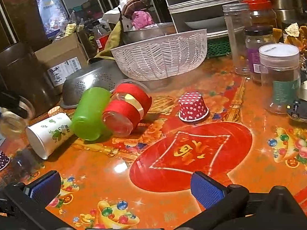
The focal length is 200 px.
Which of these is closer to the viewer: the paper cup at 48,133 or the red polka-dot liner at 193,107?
The red polka-dot liner
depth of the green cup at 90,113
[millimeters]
337 mm
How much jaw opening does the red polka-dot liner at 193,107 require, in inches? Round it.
2 in
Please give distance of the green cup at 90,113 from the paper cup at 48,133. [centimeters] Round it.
8 cm
